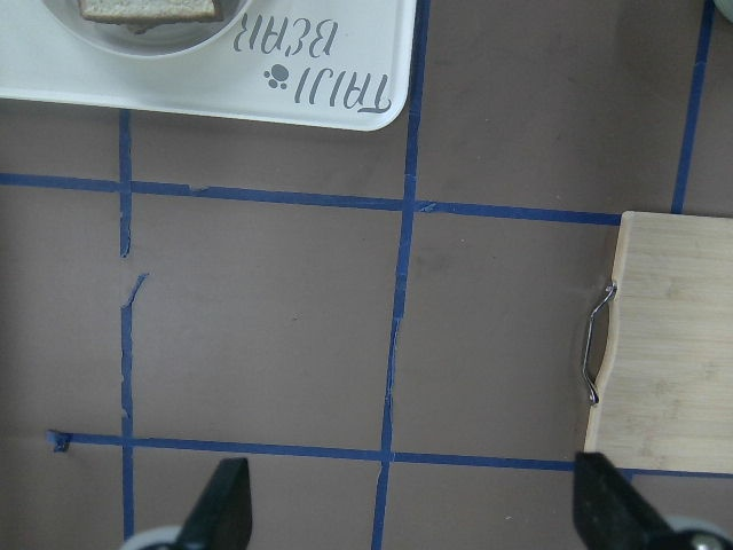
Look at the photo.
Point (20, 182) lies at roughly 454mm from the camera.
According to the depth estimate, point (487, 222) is 469mm from the camera.
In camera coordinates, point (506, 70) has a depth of 446mm.
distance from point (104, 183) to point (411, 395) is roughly 330mm
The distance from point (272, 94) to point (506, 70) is 197mm.
